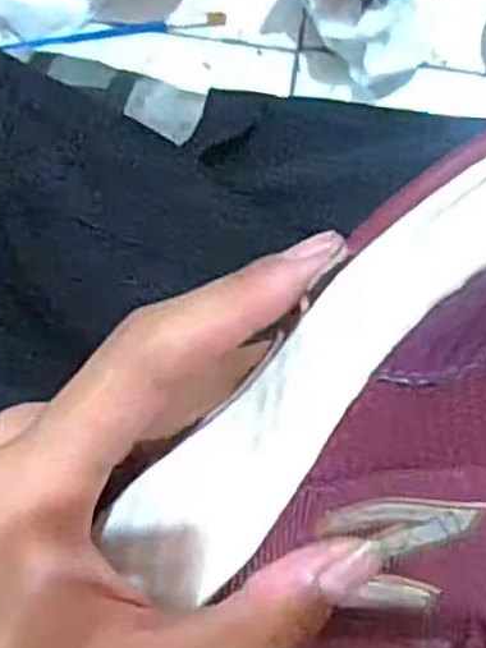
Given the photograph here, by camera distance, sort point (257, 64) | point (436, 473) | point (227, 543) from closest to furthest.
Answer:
point (436, 473), point (227, 543), point (257, 64)

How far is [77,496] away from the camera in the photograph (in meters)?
0.174

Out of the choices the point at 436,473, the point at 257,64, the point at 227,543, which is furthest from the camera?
the point at 257,64

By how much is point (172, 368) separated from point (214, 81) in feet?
1.310

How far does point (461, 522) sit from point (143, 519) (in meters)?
0.083

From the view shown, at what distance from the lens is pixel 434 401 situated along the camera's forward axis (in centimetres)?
15.5

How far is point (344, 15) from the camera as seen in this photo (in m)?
0.486

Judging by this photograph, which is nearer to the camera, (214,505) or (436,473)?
(436,473)

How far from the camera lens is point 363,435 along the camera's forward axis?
0.164m

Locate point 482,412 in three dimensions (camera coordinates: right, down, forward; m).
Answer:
(0.049, 0.018, 0.156)

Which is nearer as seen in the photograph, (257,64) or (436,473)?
(436,473)

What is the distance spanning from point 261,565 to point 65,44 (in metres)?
0.442

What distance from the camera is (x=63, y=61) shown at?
50.7cm

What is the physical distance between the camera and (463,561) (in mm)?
179

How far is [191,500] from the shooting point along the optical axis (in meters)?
0.202

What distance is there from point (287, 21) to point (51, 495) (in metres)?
0.433

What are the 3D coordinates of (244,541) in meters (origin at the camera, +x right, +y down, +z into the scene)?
(0.001, 0.052, 0.189)

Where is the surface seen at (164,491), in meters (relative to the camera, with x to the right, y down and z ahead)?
(-0.020, 0.044, 0.207)

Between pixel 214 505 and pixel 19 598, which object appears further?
pixel 214 505

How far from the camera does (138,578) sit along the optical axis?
0.703 ft

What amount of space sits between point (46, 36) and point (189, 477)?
0.420m

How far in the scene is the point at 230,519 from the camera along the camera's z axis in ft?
0.633

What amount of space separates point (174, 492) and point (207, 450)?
16 mm
